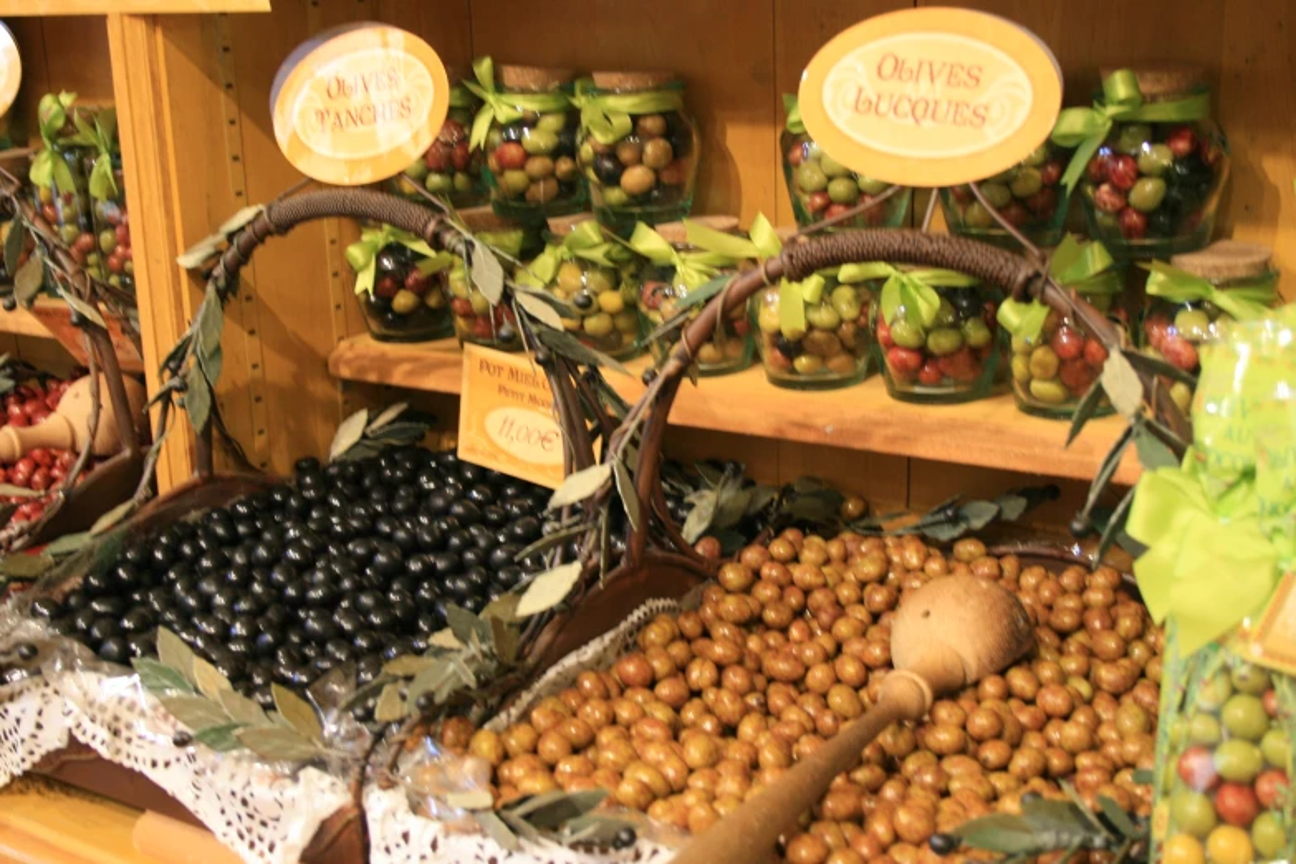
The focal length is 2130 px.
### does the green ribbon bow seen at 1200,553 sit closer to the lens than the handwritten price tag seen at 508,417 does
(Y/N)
Y

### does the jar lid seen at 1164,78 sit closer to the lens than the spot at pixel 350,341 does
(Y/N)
Y

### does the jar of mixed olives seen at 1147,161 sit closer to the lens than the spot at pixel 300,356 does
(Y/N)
Y

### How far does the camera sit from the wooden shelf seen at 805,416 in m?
1.40 m

